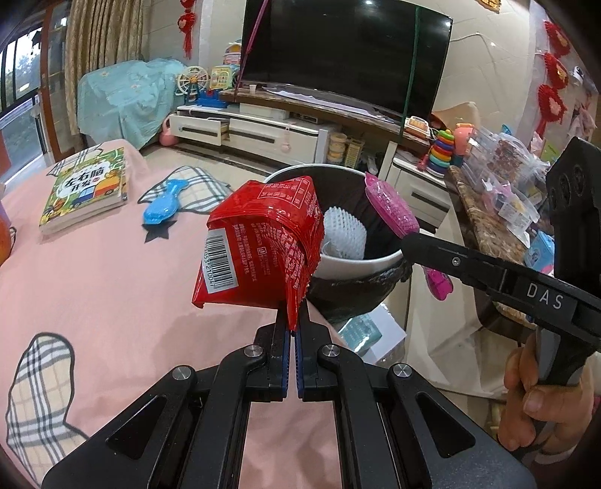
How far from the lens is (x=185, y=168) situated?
0.362 m

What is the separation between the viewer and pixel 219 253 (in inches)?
4.10

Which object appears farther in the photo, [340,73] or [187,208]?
[340,73]

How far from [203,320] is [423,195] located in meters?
1.131

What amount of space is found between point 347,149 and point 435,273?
3.885 ft

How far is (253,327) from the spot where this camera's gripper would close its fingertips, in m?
0.065

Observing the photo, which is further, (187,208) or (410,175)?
(410,175)

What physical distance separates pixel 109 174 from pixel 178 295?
0.270m

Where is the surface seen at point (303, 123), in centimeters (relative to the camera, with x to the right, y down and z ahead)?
(8.1, -69.7, 116.8)

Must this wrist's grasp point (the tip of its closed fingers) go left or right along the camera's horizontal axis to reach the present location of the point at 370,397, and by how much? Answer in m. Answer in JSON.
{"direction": "right", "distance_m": 0.024}

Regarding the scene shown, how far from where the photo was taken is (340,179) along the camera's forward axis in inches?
13.75

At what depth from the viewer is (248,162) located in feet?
4.548

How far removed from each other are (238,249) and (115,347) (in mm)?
156

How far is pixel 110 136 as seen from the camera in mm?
1169

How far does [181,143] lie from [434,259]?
1.838 meters

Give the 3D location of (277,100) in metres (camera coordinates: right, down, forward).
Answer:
(-0.061, -0.807, 1.092)

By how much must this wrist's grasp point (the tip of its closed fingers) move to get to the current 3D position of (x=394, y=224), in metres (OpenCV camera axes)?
(0.067, -0.050, 0.005)

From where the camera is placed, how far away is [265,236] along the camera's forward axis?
99mm

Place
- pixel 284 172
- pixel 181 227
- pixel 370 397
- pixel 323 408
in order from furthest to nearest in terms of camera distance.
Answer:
pixel 284 172, pixel 181 227, pixel 323 408, pixel 370 397

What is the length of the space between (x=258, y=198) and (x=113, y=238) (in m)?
0.231

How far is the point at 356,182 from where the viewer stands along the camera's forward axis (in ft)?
1.125

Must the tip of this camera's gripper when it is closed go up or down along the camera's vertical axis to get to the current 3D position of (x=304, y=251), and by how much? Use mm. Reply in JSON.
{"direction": "up", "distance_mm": 33}

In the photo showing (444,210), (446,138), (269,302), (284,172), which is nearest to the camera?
(269,302)

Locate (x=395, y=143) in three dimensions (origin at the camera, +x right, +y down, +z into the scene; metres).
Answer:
(0.528, -0.515, 0.980)

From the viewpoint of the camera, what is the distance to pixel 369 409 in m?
0.050

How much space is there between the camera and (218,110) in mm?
1272
